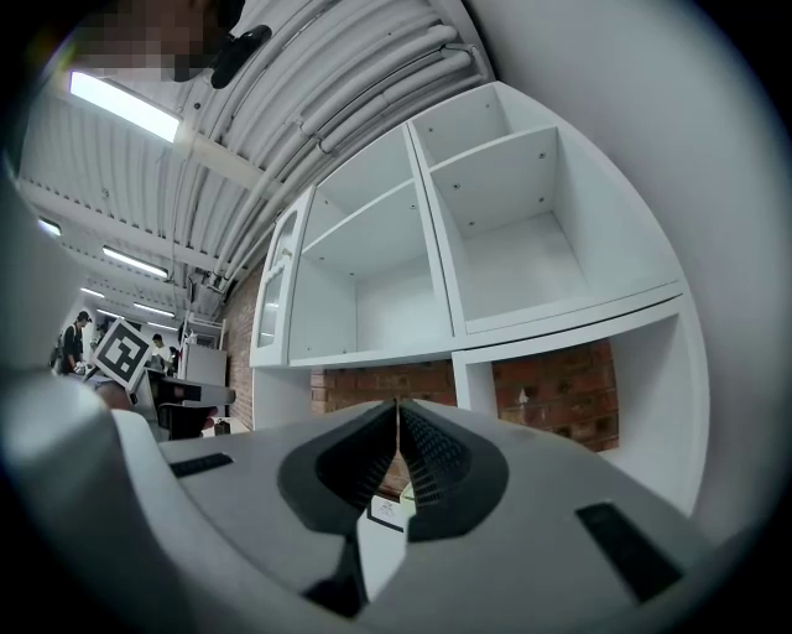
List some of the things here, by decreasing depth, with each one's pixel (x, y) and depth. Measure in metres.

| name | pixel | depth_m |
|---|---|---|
| white cabinet | [370, 281] | 0.670 |
| white cabinet | [271, 326] | 0.501 |

